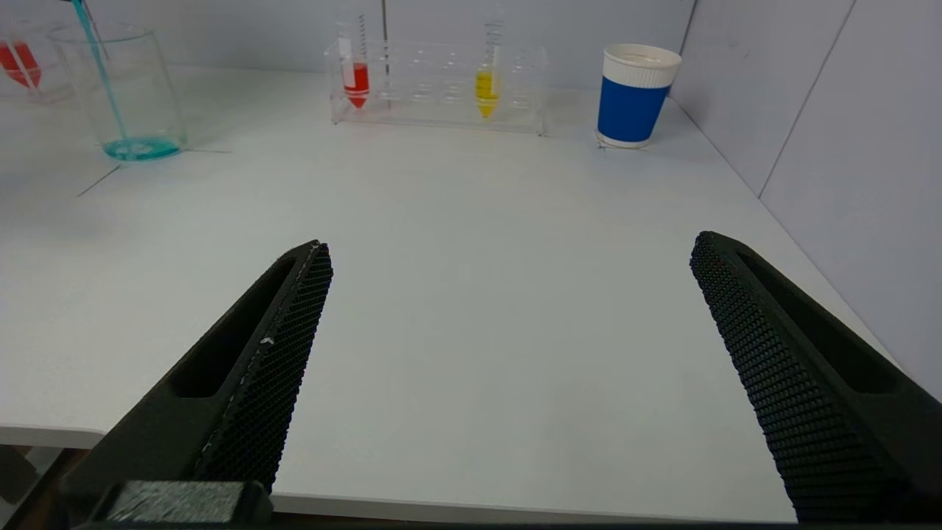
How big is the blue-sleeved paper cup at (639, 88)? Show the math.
Physical size ~ 10.9 cm
Edges: (633, 147), (644, 45)
Size in the image = sqrt((644 - 633)**2 + (147 - 45)**2) = 103 px
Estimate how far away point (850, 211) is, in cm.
33.2
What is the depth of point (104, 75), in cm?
37.9
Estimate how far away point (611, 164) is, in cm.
48.0
